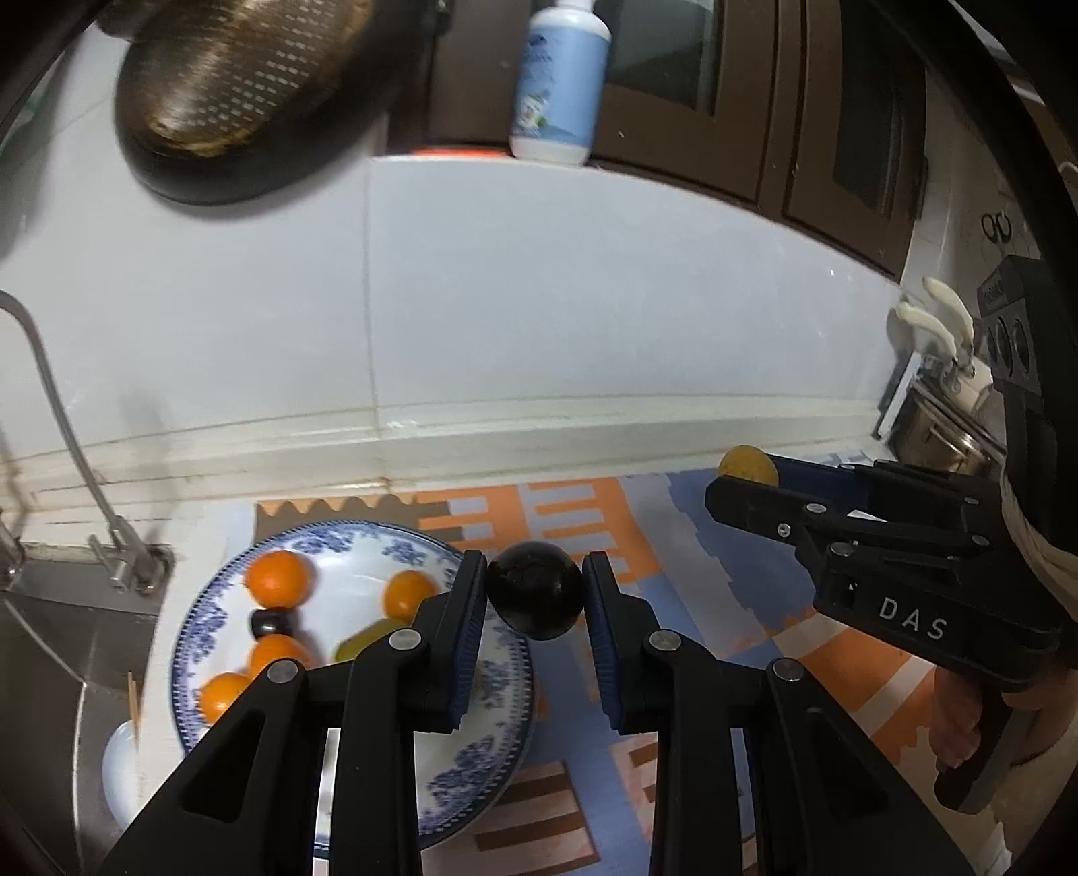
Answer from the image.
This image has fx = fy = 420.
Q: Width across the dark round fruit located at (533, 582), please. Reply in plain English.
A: roughly 1.0 in
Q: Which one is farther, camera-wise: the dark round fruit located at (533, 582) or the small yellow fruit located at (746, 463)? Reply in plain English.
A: That would be the small yellow fruit.
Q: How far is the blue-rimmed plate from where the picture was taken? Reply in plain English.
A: The blue-rimmed plate sits about 6.2 in away.
